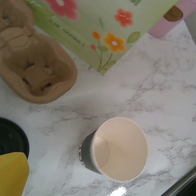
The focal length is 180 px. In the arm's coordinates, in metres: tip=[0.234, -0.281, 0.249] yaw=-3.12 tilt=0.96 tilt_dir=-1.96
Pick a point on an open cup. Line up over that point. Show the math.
Open cup: pixel (119, 147)
Where the gripper would land: (46, 166)
Offset right in the image ≈ 0.114 m
Offset up in the image ≈ 0.035 m
Image right, in the arm's axes = (cos(yaw), sin(yaw)) = (cos(-3.12), sin(-3.12)) = (-1.000, -0.022)
Image up, in the arm's axes = (-sin(yaw), cos(yaw)) = (0.022, -1.000)
Move = offset right · image right + offset up · image up = 0.114 · (-1.000, -0.022) + 0.035 · (0.022, -1.000) = (-0.113, -0.038) m
Target = tip + move = (0.234, -0.281) + (-0.113, -0.038) = (0.121, -0.319) m
Length of the move = √((-0.113)² + (-0.038)²) = 0.119 m
Lined up already (within 0.02 m)? 0.119 ≥ 0.02, so no
